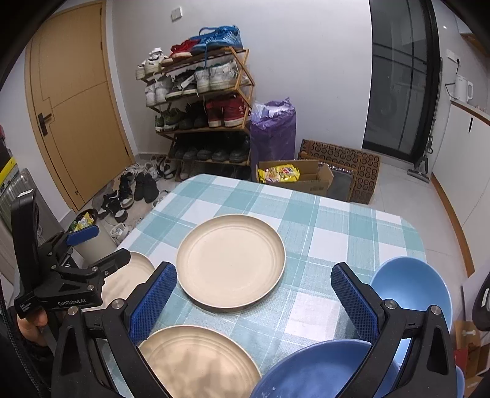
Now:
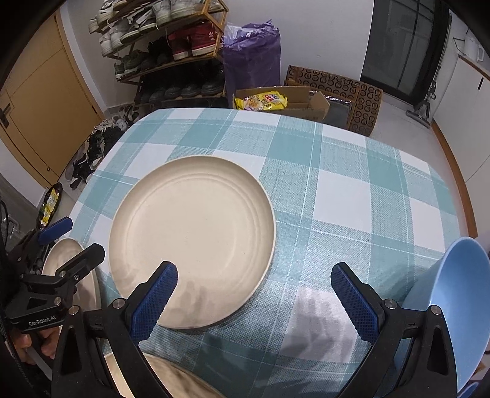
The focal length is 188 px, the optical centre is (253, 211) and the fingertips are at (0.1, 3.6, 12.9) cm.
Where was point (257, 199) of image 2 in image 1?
[275, 243]
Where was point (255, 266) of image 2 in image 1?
[271, 279]
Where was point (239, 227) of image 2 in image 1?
[264, 258]
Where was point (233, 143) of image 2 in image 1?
[261, 208]
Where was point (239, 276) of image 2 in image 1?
[261, 286]
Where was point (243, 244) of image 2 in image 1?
[266, 267]
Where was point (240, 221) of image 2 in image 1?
[265, 255]
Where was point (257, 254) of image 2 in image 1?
[273, 273]
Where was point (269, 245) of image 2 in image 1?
[281, 268]
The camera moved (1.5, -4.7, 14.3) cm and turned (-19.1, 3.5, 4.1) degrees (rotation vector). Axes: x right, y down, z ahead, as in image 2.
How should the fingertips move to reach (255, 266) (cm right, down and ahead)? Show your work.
Match in image 1: (271, 279)
Lens distortion: small
Without the rotation = (271, 279) rotated by (19.1, -3.5, -4.1) degrees = (261, 213)
Shift in y = 213 - 266 = -53 px
Pixels from centre = 213 - 211 = 2 px
Depth = (focal length × move down - pixels from centre × move ahead) / shift = (188 × (-4.7) - 2 × 14.3) / (-53) = (-883.6 - 28.6) / (-53) = -912.2 / (-53) = 17.2 cm
Right of the camera = (x - centre x) × depth / focal length = (255 - 253) × 17.2 / 188 = 0.2 cm
Down from the camera = (y - centre y) × depth / focal length = (266 - 211) × 17.2 / 188 = 5.0 cm
From the fingertips = (right, down, depth) - fingertips = (0.2, 5.0, 17.2) - (0.1, 3.6, 12.9) = (0.1, 1.4, 4.3) cm
Is that point where the fingertips would close? no
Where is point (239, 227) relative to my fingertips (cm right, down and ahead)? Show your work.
Match in image 1: (264, 258)
Lens distortion: small
Without the rotation = (264, 258) rotated by (19.1, -3.5, -4.1) degrees = (253, 194)
Shift in y = 194 - 227 = -33 px
Pixels from centre = 194 - 211 = -17 px
Depth = (focal length × move down - pixels from centre × move ahead) / shift = (188 × (-4.7) - (-17) × 14.3) / (-33) = (-883.6 - (-243.1)) / (-33) = -640.5 / (-33) = 19.4 cm
Right of the camera = (x - centre x) × depth / focal length = (239 - 253) × 19.4 / 188 = -1.4 cm
Down from the camera = (y - centre y) × depth / focal length = (227 - 211) × 19.4 / 188 = 1.7 cm
From the fingertips = (right, down, depth) - fingertips = (-1.4, 1.7, 19.4) - (0.1, 3.6, 12.9) = (-1.5, -1.9, 6.5) cm
Is that point where the fingertips would close? no
